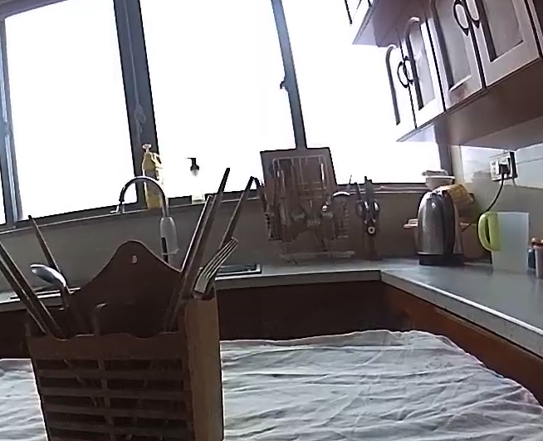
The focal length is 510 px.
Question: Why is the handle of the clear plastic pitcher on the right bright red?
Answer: The pitcher's handle isn't red; it is yellow-green.

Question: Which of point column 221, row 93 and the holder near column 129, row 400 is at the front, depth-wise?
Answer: The holder near column 129, row 400.

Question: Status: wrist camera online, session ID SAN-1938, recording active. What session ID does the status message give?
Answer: The session ID is SAN-1938.

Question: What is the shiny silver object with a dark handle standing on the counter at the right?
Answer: It looks like an electric kettle.

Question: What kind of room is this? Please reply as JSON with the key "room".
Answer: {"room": "kitchen"}

